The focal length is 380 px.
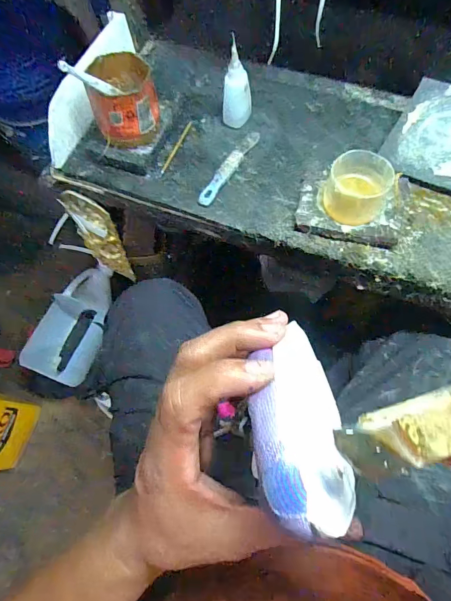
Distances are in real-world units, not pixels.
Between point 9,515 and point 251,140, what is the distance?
97.9cm

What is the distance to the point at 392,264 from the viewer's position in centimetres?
42.6

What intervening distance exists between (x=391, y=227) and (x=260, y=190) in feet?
0.54

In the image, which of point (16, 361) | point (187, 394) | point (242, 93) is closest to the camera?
point (187, 394)

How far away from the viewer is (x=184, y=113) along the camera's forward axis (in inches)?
20.99

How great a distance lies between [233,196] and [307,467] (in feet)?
1.27

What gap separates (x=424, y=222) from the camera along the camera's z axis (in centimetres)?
43.9

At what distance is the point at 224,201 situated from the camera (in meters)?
0.47

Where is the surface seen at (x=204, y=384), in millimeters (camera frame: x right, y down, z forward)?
(-9, 35, 158)

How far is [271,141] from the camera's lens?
509 mm

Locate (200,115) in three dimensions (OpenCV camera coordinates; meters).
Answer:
(-0.036, -0.263, 0.537)

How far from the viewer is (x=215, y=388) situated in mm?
158

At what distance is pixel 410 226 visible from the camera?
1.435 ft

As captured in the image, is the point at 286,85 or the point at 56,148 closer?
the point at 56,148

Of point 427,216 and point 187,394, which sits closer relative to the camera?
point 187,394

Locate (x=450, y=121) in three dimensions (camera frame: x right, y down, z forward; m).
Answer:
(0.266, -0.212, 0.447)

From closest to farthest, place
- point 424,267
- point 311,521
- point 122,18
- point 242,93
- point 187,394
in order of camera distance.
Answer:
point 311,521 < point 187,394 < point 424,267 < point 242,93 < point 122,18

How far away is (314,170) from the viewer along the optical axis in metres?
0.48

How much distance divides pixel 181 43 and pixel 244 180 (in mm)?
292

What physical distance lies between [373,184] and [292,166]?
107 mm

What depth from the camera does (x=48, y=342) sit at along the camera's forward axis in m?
0.89

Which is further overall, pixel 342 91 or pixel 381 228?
pixel 342 91

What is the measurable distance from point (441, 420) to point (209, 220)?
1.249 feet
